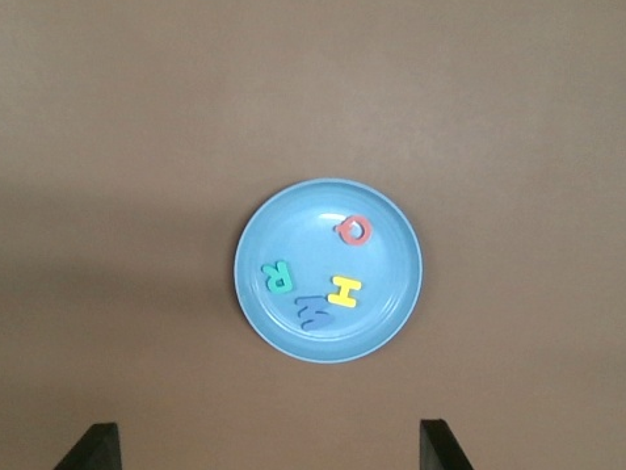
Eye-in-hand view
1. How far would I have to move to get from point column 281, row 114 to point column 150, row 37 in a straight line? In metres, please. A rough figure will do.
0.15 m
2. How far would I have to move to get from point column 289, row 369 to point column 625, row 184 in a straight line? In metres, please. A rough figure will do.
0.42 m
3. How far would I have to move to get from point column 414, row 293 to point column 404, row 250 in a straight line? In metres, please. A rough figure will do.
0.05 m
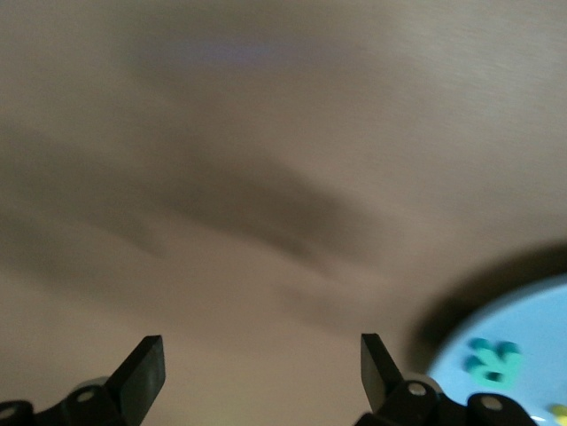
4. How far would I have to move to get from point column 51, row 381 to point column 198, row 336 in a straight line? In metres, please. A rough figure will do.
0.17 m
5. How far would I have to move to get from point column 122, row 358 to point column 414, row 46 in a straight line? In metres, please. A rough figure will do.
0.30 m
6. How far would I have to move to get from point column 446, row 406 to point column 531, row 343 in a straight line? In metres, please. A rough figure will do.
0.15 m
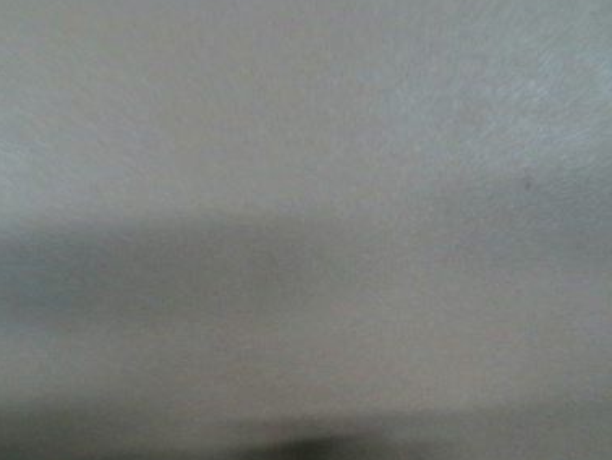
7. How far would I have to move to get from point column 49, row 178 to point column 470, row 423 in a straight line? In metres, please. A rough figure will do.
0.15 m
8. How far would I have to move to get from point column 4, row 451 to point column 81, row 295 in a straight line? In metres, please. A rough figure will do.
0.06 m
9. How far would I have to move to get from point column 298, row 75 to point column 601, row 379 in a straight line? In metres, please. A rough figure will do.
0.13 m
